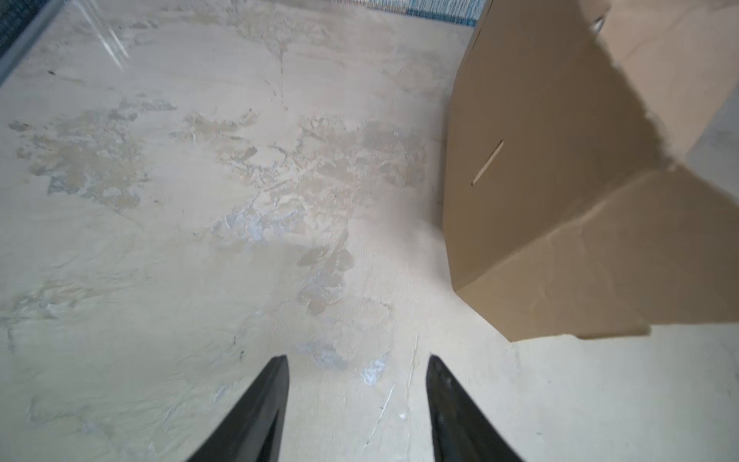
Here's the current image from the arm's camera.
Prompt: What's the fingertip-to-target distance if the target is the slit at (499, 148)? (Unit: centimetres) No need to be exact. Write numbers in words.
Response: Fourteen centimetres

Prompt: Give the up/down error between the gripper's forward axis and the brown corrugated cardboard box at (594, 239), measured in the wrist camera view. (Unit: centimetres) No need to be exact. Write numbers in words.
Response: Four centimetres up

Prompt: How far do the fingertips need to slide left or right to match up with the brown corrugated cardboard box? (Unit: centimetres) No need to be exact. Write numbers in words.
Response: Nine centimetres right

Prompt: would 5 centimetres of forward travel leave the gripper short of the brown corrugated cardboard box
Reply YES or NO.
Response: NO

